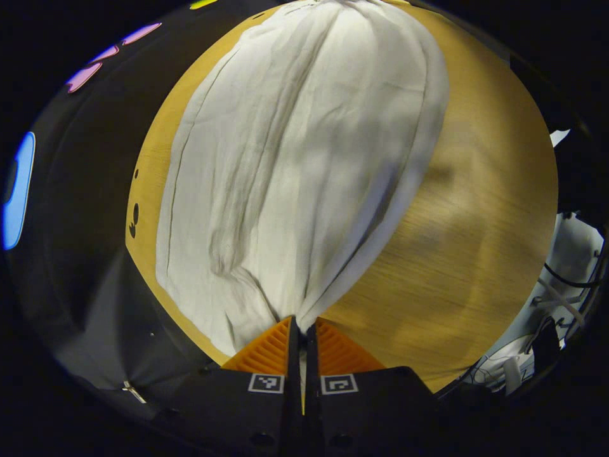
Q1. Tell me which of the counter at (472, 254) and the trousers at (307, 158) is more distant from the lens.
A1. The trousers.

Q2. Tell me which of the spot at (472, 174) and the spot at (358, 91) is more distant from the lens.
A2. The spot at (358, 91).

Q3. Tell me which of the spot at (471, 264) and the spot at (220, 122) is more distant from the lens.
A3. The spot at (220, 122).

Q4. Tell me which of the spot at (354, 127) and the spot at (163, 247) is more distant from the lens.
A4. The spot at (163, 247).

